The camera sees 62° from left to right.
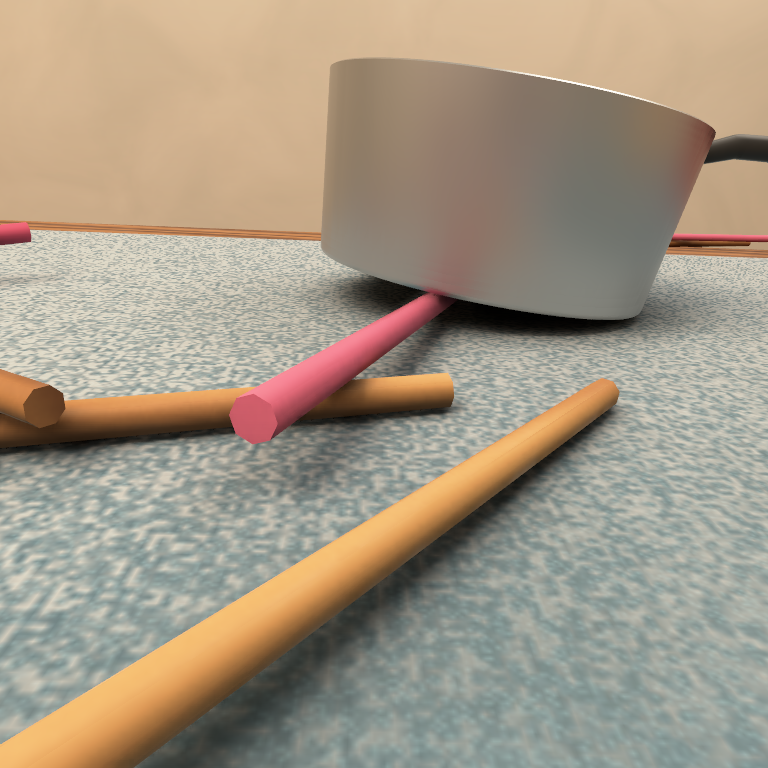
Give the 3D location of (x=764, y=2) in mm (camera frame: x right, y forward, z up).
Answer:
(1094, 1832, 1097)

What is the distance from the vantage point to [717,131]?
1.94 m

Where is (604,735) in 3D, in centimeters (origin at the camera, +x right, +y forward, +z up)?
(4.2, 12.1, -6.7)

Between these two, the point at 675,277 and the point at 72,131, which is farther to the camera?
the point at 72,131

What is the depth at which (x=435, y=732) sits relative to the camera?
12.0cm

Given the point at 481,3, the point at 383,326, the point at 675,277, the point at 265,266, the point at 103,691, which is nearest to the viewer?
the point at 103,691

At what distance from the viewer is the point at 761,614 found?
0.16m

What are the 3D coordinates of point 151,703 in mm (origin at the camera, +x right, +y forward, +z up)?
(-36, 99, -50)

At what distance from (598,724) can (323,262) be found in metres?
0.59

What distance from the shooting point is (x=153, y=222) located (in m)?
2.00

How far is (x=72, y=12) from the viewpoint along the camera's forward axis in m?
1.80

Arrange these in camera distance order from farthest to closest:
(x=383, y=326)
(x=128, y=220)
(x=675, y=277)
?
(x=128, y=220)
(x=675, y=277)
(x=383, y=326)

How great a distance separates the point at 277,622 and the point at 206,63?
2.05m

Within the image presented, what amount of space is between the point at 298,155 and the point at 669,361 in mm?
1767

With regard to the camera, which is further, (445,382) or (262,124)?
(262,124)

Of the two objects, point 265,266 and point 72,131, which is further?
point 72,131

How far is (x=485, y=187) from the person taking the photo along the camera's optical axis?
37.1 centimetres

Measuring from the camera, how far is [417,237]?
0.40 meters

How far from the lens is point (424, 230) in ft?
1.28

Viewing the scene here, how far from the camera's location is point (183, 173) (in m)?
1.95

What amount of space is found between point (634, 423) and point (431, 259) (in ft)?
0.57

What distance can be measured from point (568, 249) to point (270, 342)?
0.19 meters

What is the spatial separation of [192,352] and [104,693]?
0.863 ft
